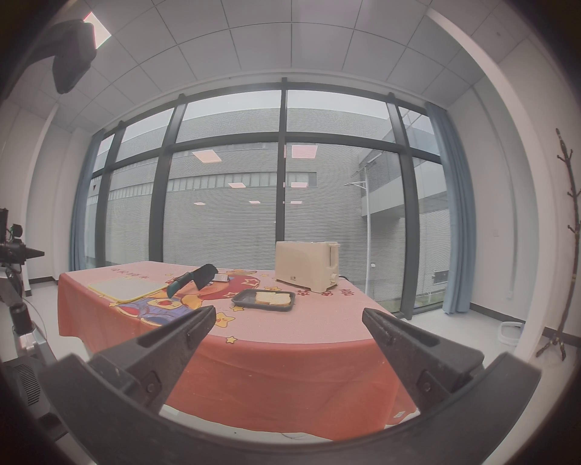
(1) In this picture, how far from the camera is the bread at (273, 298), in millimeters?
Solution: ~406 mm
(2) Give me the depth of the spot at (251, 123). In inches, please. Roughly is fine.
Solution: ~62 in
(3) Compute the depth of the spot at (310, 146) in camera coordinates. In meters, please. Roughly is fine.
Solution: ~1.53 m
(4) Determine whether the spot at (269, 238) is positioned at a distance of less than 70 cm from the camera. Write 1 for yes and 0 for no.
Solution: 0
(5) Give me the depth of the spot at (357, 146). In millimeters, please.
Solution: ~1506 mm
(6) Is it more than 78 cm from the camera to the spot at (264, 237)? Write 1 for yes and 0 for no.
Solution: 1
